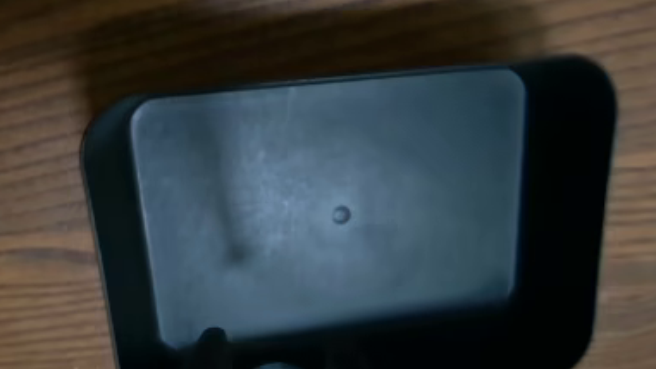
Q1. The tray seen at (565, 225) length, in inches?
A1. 7.2 inches

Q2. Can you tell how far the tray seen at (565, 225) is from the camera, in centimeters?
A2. 22.3 centimeters

